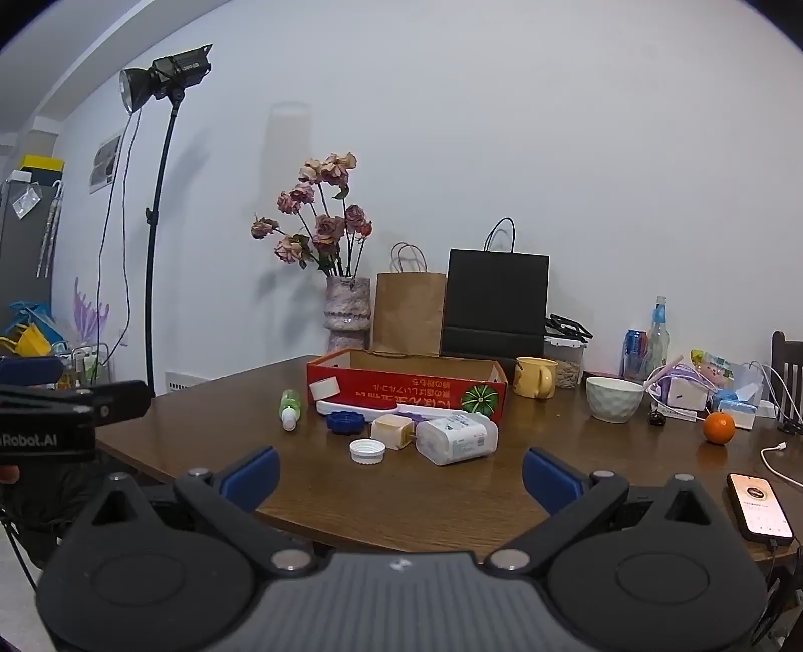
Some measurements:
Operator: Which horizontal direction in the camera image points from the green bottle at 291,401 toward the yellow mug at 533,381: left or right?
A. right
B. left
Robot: A
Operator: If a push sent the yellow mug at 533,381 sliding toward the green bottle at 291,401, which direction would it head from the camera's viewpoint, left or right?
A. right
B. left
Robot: B
